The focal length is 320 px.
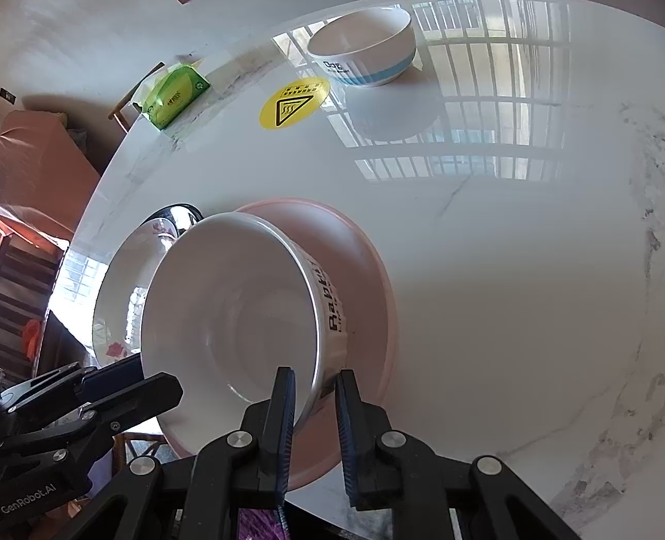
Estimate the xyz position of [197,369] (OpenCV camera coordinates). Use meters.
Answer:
(-0.076, 0.055, 0.162)

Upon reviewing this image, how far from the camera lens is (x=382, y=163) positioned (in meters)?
0.25

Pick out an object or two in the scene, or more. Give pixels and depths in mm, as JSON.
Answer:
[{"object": "marble table", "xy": [547, 282], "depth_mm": 164}]

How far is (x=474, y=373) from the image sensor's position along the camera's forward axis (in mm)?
164

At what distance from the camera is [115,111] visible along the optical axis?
1213 mm

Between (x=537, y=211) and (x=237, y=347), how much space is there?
0.699 feet

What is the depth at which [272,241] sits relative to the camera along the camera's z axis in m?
0.15

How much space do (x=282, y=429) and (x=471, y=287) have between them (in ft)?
0.49

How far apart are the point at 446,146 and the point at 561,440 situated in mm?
224

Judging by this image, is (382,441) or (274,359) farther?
(274,359)

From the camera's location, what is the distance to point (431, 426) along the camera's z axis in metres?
0.16

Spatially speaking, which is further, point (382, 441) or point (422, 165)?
point (422, 165)

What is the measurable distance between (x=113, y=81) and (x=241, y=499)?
210.9cm

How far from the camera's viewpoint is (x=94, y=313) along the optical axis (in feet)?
0.99

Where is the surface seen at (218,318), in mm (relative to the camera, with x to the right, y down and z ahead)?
(-65, 27, 172)

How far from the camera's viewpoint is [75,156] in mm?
1608

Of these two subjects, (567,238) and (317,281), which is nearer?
(317,281)

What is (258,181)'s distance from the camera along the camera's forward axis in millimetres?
311
